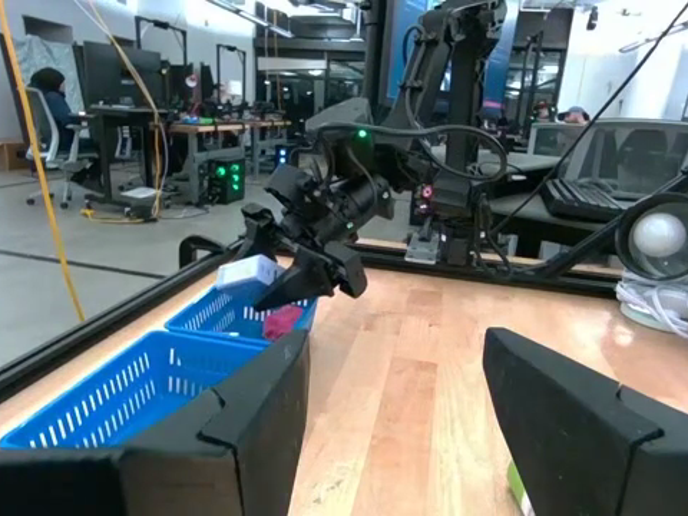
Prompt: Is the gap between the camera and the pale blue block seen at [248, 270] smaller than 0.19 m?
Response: no

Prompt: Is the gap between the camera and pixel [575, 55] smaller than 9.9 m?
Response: yes

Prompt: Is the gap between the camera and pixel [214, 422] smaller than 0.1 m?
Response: yes

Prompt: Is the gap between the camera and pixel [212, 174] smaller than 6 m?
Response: yes

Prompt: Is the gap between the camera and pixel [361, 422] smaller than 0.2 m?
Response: no

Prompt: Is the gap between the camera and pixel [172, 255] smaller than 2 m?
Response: no

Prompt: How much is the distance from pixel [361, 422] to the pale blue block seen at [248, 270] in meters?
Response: A straight line from pixel [361, 422] to the pale blue block seen at [248, 270] would be 0.18 m long.

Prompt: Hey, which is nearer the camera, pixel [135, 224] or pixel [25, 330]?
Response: Measured from the camera, the closer of pixel [135, 224] and pixel [25, 330] is pixel [25, 330].

